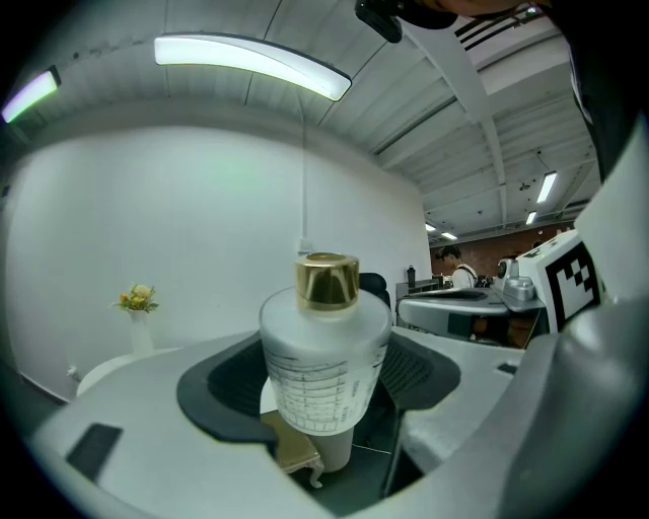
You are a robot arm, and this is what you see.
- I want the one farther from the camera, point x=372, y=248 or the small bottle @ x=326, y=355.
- point x=372, y=248
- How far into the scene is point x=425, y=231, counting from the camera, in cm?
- approx. 196.5cm
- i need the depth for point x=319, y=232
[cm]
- approx. 108.1cm
